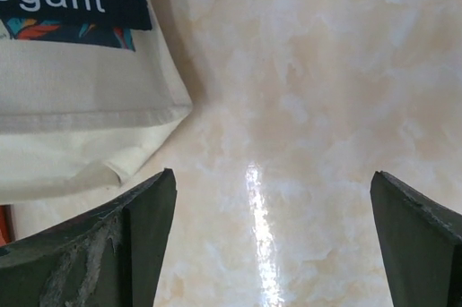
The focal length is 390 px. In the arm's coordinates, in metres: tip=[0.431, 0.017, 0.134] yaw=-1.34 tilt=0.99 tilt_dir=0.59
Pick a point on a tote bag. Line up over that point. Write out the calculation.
Tote bag: at (47, 102)
Where the gripper would land: (360, 162)
Error right in the image ≈ -0.157 m
Error up in the image ≈ 0.037 m
Image right, in the arm's axes = (cos(yaw), sin(yaw)) = (cos(-1.34), sin(-1.34)) = (0.229, -0.973)
Image up, in the arm's axes = (-sin(yaw), cos(yaw)) = (0.973, 0.229)
Move = error right * image right + error up * image up = -0.157 * (0.229, -0.973) + 0.037 * (0.973, 0.229) = (0.000, 0.161) m
Target = tip + move = (0.431, 0.017) + (0.000, 0.161) = (0.431, 0.178) m
Distance to move = sqrt(0.000^2 + 0.161^2) = 0.161 m
Lined up to begin with (within 0.02 m)? 0.161 >= 0.02, so no
